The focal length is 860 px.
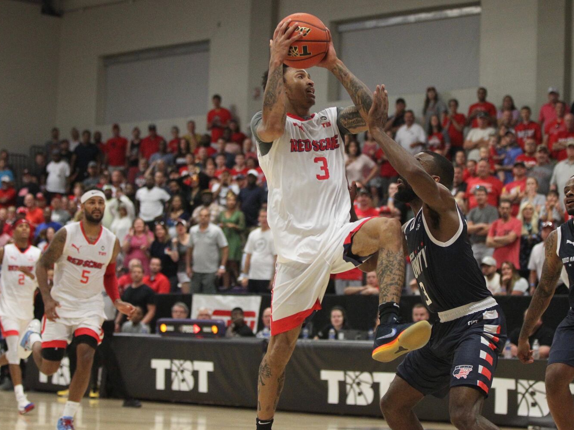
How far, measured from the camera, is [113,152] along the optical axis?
22.4m

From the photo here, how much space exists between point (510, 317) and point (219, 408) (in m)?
3.96

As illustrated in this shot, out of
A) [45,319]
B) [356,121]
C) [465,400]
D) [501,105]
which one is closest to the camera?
[465,400]

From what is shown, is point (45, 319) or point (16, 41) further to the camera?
point (16, 41)

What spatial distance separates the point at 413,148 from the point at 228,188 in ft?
12.0

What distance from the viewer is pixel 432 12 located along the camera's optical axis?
63.1 feet

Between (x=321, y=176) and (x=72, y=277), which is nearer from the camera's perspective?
(x=321, y=176)

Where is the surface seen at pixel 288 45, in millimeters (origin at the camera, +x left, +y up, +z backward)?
(-11, 1060, -5371)

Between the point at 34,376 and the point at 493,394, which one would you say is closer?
the point at 493,394

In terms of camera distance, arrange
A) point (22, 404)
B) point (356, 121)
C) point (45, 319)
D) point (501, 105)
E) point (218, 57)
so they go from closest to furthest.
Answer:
1. point (356, 121)
2. point (45, 319)
3. point (22, 404)
4. point (501, 105)
5. point (218, 57)

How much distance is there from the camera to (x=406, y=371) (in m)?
5.46

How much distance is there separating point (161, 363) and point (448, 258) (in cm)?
745

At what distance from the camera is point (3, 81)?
25345 mm

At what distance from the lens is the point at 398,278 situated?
516 centimetres

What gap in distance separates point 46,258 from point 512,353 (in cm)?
535

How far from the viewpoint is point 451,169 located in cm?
539

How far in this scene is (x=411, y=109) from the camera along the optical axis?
18.9m

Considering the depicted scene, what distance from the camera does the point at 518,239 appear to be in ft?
40.9

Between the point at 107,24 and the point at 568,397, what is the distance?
69.7 feet

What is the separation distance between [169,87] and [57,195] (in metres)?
5.14

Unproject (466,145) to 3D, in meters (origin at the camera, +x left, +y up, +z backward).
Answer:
(-3.35, 1.30, -15.99)

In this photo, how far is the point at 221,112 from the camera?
20835 mm

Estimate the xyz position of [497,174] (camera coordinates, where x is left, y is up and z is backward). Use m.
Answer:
(-3.65, 0.71, -14.88)
